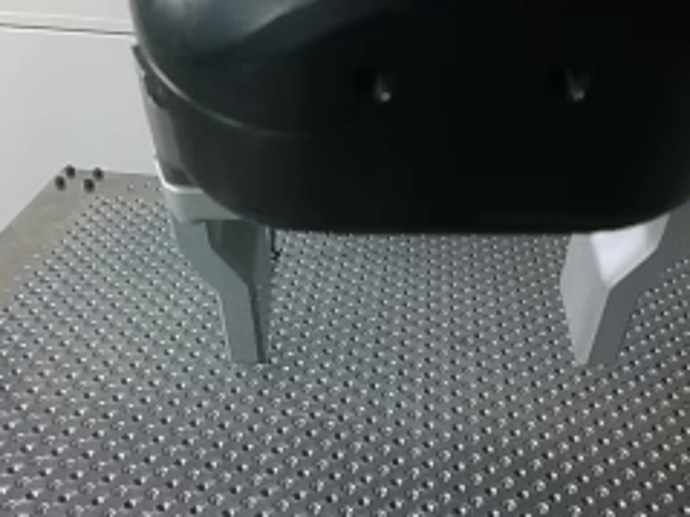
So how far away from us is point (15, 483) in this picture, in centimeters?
Roughly 53.7 centimeters.
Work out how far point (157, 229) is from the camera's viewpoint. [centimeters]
Roughly 84.7 centimeters.
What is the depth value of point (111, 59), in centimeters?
Roughly 146.2 centimeters.
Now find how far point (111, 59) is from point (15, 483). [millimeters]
Roughly 1050 millimeters.
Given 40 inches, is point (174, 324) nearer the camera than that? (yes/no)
Yes.
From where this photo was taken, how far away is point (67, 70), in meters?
Roughly 1.480 meters.
